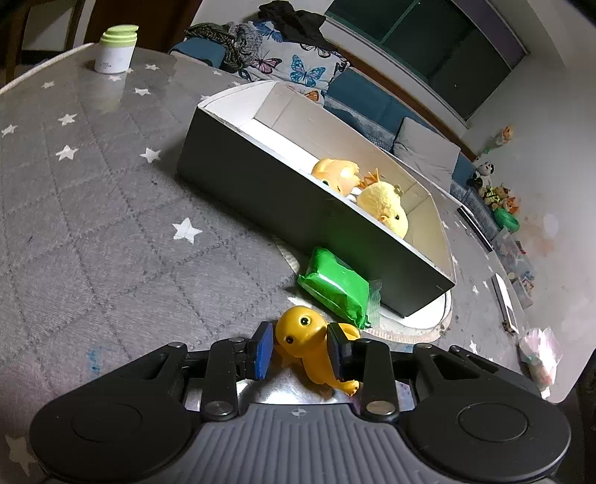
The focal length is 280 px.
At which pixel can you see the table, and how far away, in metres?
(93, 223), 0.158 metres

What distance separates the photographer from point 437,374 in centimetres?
7.1

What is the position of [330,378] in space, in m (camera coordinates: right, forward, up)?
(0.019, 0.161, -0.072)

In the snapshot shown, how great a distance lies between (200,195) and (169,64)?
36.1cm

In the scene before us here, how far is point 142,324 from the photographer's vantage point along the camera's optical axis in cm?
14.4

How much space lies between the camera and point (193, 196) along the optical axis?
22.4cm

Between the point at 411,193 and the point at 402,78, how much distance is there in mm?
2402

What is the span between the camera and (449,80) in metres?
2.128

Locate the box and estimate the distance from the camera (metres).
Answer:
[261, 194], 0.218 metres

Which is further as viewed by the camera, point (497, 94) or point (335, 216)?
point (497, 94)

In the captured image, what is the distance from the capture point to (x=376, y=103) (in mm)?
1690

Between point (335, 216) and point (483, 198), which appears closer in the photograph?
point (335, 216)

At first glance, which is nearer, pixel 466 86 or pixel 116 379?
pixel 116 379

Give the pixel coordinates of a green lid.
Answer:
[120, 37]

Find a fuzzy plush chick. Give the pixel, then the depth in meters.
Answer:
(386, 210), 0.305 meters

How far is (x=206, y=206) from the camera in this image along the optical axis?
226 millimetres

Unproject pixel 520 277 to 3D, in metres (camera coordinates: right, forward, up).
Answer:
(1.609, 1.544, -0.113)

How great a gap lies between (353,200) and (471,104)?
3.171m

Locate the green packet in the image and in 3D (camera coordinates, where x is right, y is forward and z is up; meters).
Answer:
(335, 287), at (0.027, 0.212, -0.019)

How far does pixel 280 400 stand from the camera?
0.528ft

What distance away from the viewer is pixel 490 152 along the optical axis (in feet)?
7.040

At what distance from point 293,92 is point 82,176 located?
10.71 inches
